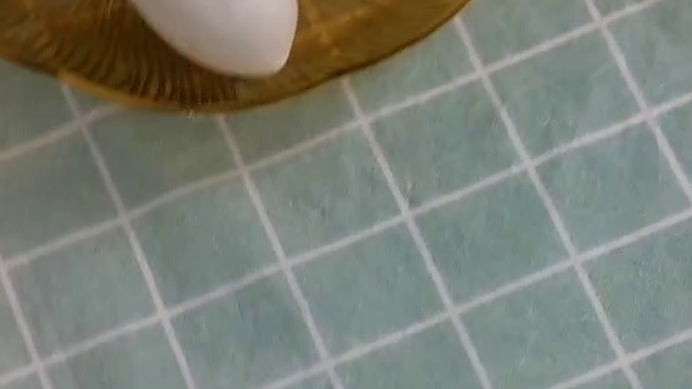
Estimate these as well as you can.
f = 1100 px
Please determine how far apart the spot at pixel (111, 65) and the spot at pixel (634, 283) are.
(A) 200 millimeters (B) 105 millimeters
A
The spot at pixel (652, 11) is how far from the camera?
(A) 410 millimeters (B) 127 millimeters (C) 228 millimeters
A
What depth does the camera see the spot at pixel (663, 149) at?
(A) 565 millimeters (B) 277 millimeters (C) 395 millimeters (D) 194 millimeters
C
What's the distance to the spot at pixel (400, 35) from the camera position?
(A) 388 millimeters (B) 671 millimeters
A
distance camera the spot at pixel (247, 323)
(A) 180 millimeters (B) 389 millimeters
B
